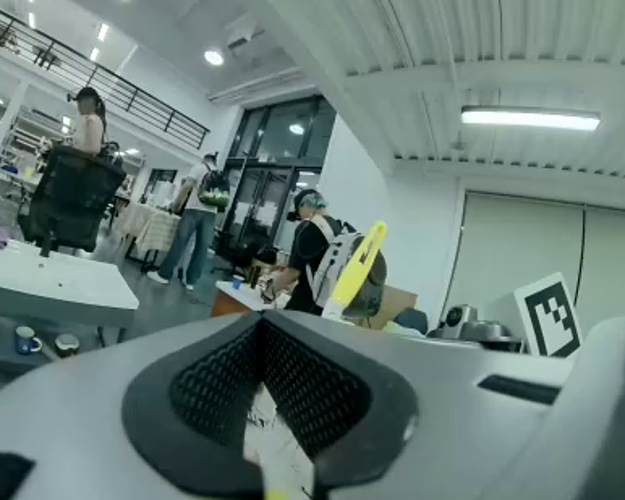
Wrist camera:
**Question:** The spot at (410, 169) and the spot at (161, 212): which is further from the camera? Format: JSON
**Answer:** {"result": "spot at (410, 169)"}

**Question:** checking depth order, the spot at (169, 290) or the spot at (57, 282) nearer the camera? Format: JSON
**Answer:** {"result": "spot at (57, 282)"}

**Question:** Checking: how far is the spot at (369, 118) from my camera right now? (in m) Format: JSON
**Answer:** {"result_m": 2.62}

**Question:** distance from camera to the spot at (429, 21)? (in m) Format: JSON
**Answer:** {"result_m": 1.26}

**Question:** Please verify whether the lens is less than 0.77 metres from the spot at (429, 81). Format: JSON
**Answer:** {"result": false}

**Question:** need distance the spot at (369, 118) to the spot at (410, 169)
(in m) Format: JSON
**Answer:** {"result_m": 1.34}

